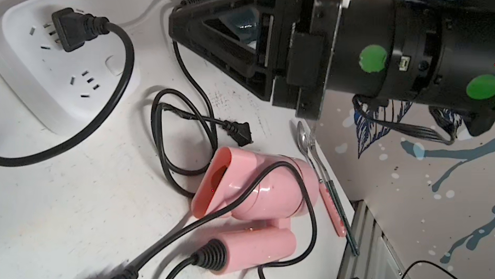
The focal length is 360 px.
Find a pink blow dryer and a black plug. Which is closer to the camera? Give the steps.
Pink blow dryer: at (273, 203), depth ≈ 35.7 cm
Black plug: at (79, 27), depth ≈ 26.1 cm
Comparison: 26.1 < 35.7
Closer: black plug
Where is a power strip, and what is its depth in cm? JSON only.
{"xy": [66, 84], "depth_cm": 25.6}
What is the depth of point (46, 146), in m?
0.257
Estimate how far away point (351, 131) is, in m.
0.686
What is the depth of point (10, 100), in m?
0.251
